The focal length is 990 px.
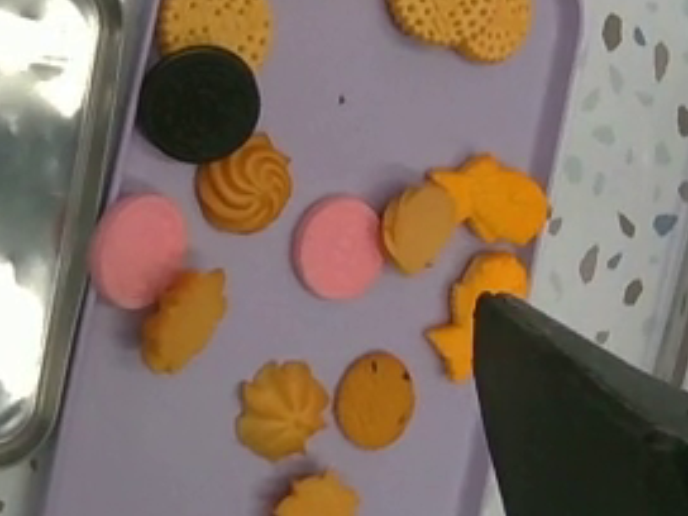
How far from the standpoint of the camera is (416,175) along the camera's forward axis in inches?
17.60

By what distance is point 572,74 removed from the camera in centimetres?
47.6

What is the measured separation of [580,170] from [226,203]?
0.211m

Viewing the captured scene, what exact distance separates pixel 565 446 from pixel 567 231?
0.411 meters

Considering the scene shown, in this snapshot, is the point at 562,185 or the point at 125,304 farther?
the point at 562,185

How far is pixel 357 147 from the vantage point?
0.426 meters

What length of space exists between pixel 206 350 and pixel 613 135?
248 mm

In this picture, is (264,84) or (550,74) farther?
(550,74)

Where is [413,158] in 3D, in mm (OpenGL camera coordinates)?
(30, 45, -444)

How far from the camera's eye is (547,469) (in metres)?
0.120

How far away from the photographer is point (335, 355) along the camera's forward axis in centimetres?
43.9

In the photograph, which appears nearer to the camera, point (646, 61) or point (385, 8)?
point (385, 8)

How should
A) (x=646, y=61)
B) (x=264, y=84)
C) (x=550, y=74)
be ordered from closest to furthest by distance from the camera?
(x=264, y=84) < (x=550, y=74) < (x=646, y=61)

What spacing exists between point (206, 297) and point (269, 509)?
10.9 cm

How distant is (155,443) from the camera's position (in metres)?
0.397

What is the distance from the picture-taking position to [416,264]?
436mm

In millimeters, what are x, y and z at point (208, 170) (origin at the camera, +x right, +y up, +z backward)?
(-53, 34, -380)

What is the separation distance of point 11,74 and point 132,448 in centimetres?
15.4

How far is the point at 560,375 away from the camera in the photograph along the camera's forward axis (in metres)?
0.115

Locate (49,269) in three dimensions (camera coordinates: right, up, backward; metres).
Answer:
(-0.109, -0.004, -0.359)

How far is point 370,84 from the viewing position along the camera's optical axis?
1.393 feet

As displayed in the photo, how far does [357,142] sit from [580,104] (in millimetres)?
140

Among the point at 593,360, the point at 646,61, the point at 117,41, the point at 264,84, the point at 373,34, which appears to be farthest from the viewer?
the point at 646,61
